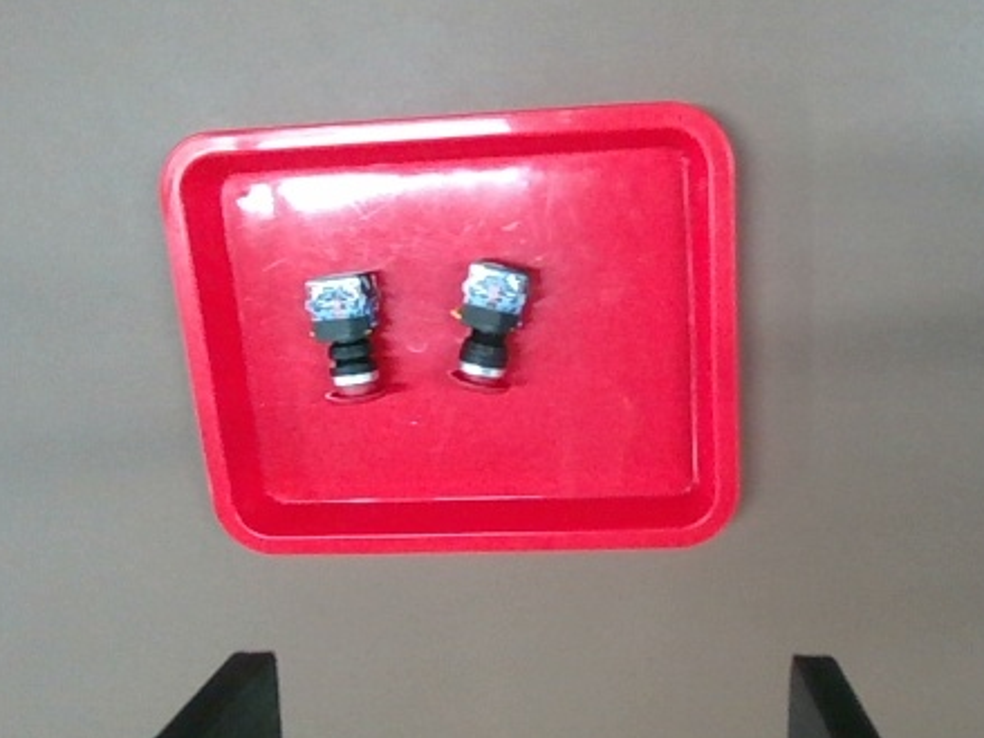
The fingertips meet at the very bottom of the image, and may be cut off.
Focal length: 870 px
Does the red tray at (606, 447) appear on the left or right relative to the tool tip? right
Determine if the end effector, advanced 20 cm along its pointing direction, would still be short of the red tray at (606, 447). yes
